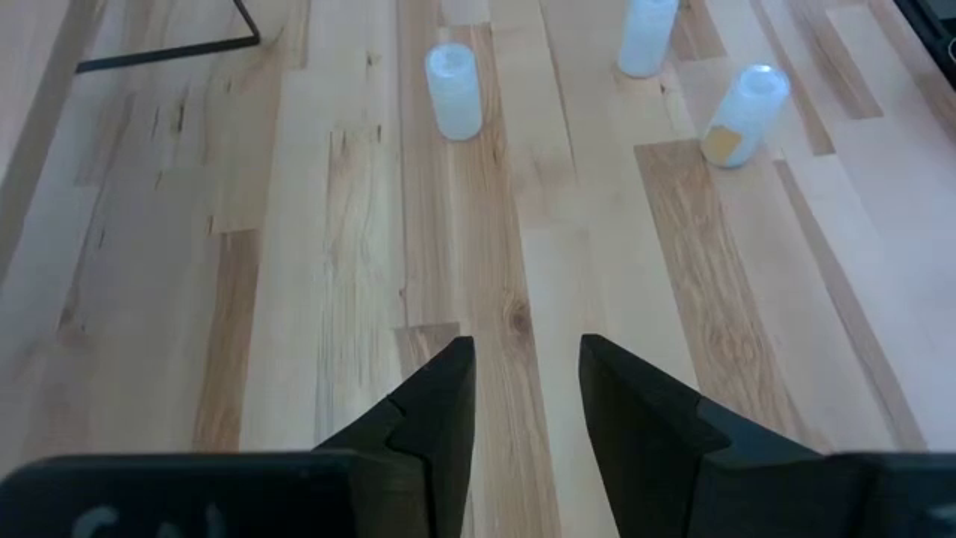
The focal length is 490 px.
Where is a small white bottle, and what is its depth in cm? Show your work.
Pixel: (450, 62)
Edges: (446, 43), (462, 139)
Span in the image = √((462 − 446)² + (139 − 43)²) = 97 px
Physical span ≈ 6.4 cm
Depth = focal length × physical span ÷ span in the image = 490 × 6.4 ÷ 97 = 32.3 cm
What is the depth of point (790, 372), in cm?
27.1
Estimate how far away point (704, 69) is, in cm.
36.8
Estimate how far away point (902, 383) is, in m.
0.264
